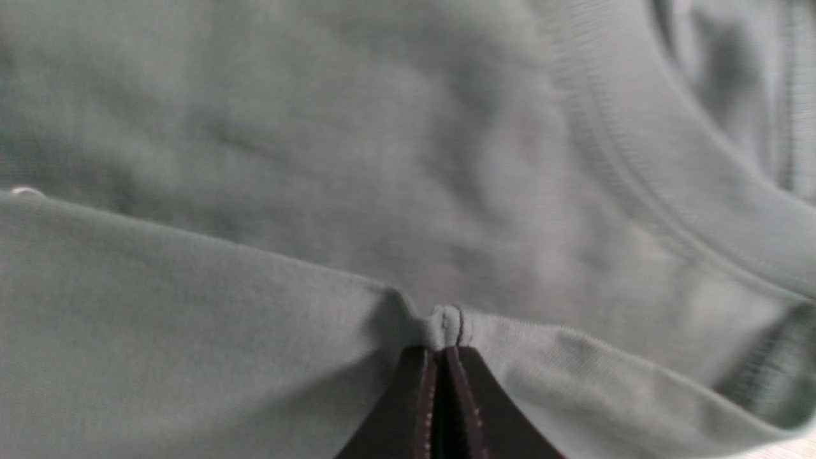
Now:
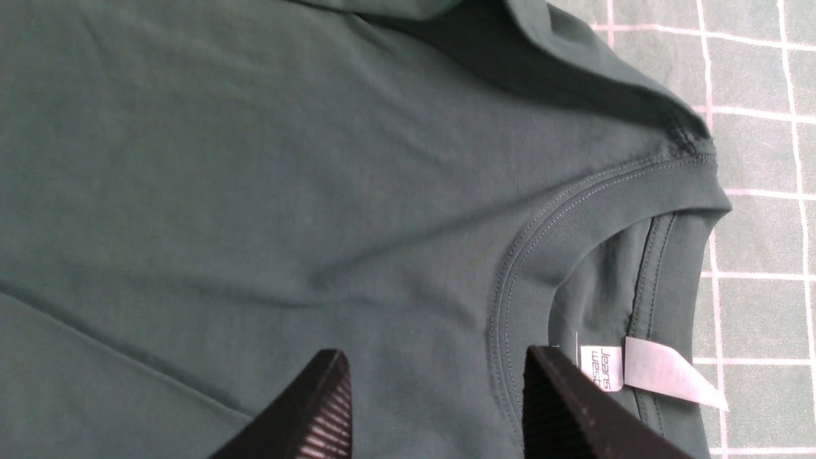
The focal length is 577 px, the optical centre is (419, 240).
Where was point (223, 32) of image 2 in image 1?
out of view
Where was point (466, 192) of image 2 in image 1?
out of view
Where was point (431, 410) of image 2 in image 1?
[415, 33]
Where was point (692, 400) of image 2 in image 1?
out of view
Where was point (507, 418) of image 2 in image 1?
[555, 50]
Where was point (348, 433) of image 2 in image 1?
on the gripper
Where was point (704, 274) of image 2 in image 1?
out of view
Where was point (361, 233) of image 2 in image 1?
out of view
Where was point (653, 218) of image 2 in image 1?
out of view
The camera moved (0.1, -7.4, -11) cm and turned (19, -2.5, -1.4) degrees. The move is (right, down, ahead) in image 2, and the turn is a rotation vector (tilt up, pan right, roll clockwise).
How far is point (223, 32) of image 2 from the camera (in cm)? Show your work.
Match in image 1: out of view, so can't triangulate
Estimated depth: about 26.0 cm
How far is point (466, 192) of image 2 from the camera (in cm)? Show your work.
Match in image 1: out of view, so can't triangulate
Estimated depth: about 26.4 cm
